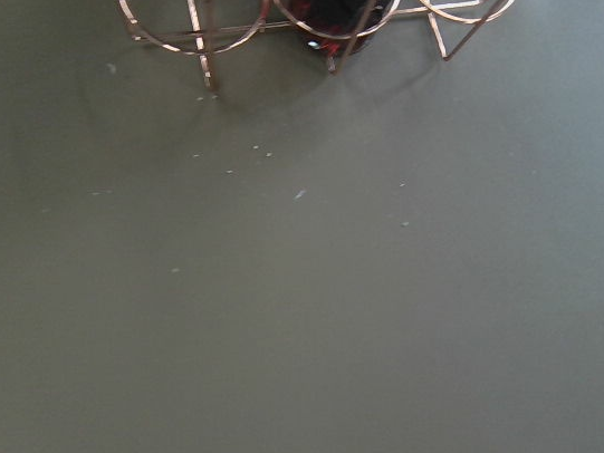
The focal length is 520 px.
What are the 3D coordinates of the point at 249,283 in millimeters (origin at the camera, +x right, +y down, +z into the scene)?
(-34, 38, 341)

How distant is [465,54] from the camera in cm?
39.9

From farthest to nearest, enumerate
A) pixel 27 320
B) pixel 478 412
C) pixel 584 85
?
1. pixel 584 85
2. pixel 478 412
3. pixel 27 320

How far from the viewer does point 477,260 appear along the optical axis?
1.218ft

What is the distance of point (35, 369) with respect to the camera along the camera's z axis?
310 mm

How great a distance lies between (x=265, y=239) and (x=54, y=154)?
5.71 inches

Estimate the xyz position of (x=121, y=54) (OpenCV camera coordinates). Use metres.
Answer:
(-0.124, -0.118, 0.355)

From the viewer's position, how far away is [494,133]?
391 millimetres

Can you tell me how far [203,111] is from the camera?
0.35 m

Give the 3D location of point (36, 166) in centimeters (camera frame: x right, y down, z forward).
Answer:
(-16.8, -3.8, 33.0)

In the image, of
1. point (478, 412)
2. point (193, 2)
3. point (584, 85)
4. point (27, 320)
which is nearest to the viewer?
point (27, 320)

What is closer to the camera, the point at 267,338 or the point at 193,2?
the point at 267,338

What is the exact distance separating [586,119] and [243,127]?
272 millimetres

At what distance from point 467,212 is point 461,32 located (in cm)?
15.1

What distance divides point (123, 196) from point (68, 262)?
2.05 inches

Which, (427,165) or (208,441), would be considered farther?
(427,165)

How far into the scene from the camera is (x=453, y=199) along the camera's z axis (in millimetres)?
376

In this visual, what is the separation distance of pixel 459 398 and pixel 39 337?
271mm

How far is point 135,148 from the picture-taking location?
34.3 cm

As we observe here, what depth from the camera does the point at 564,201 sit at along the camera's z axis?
1.284 feet

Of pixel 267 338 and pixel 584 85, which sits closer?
pixel 267 338

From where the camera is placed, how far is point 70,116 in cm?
33.9

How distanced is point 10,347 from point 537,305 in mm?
348
